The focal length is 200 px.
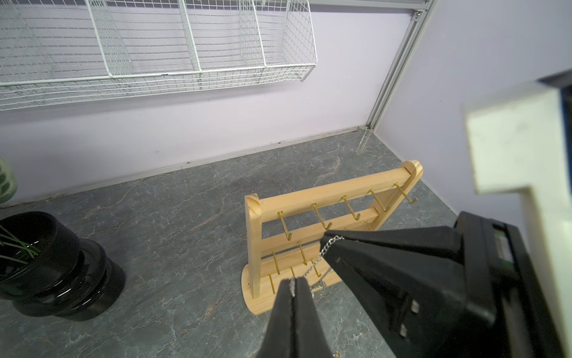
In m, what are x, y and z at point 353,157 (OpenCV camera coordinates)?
(0.227, -0.063, 0.705)

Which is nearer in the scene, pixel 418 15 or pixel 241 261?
pixel 241 261

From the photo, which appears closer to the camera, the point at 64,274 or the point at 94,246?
the point at 64,274

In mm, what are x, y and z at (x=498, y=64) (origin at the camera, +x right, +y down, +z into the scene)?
(525, -261, 500)

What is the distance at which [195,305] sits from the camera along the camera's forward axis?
376mm

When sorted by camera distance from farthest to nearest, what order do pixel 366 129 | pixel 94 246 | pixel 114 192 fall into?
pixel 366 129, pixel 114 192, pixel 94 246

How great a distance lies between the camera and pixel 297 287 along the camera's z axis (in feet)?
0.282

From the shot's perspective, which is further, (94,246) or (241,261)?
(241,261)

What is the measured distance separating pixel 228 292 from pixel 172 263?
134 millimetres

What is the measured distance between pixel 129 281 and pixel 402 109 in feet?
3.009

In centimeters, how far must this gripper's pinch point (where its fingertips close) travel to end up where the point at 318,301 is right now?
36.4

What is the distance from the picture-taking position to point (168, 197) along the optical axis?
1.687ft

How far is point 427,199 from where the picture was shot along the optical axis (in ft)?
2.040

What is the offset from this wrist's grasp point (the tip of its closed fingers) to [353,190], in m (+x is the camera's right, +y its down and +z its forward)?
(0.077, -0.035, 0.143)

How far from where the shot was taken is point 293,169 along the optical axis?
63.0 cm

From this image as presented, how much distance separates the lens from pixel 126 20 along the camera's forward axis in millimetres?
366

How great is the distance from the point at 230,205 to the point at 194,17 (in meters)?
0.391

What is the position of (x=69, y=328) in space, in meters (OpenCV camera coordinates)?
(-0.366, 0.239, 0.336)

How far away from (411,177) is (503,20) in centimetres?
54.0

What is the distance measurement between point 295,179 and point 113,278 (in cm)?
44.7

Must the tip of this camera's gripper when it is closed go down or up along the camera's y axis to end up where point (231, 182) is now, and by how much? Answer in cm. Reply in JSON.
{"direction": "up", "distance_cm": 3.4}

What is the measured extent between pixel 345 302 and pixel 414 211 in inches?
13.33

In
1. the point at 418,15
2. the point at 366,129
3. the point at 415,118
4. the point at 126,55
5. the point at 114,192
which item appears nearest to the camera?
the point at 126,55

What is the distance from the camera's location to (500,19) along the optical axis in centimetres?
48.3

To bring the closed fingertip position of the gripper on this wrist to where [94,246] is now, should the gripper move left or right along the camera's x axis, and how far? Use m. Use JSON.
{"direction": "left", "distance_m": 0.323}

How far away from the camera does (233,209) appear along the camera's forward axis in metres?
0.515

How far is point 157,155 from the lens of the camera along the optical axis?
0.561m
